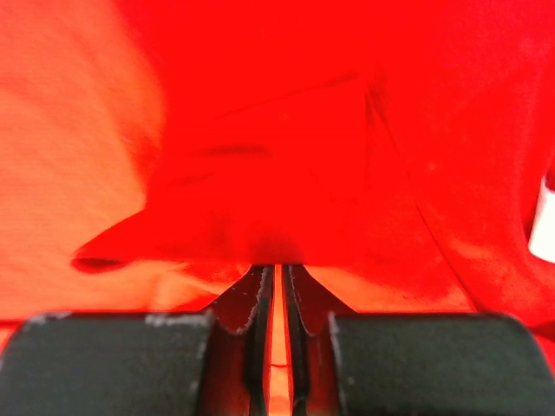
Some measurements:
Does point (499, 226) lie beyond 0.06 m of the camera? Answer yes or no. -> Yes.
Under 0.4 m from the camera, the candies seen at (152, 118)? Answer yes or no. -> Not in the image.
